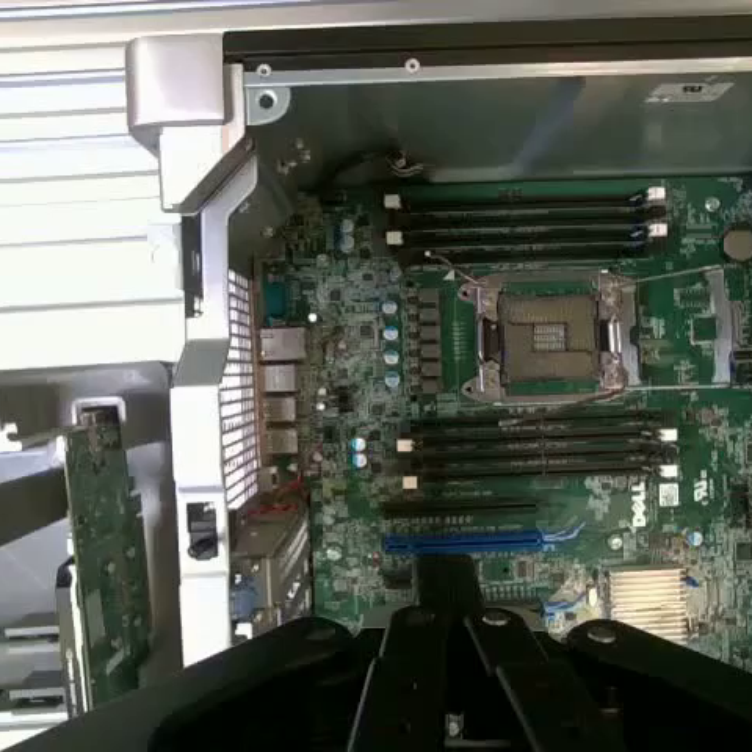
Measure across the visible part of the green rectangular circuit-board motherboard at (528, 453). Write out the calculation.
Actual span ≈ 24.6 cm
Edges: (522, 183), (533, 609)
Apparent span = √((533 - 522)² + (609 - 183)²) = 426 px
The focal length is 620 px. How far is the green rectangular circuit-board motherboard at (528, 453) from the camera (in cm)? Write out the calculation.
Distance = focal length × actual span / apparent span = 620 × 24.6 / 426 = 35.8 cm
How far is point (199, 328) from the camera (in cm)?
22.3
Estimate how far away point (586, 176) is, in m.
0.35
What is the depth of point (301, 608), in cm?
32.5
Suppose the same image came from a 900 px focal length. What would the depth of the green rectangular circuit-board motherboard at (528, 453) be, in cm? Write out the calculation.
Distance = focal length × actual span / apparent span = 900 × 24.6 / 426 = 52.0 cm
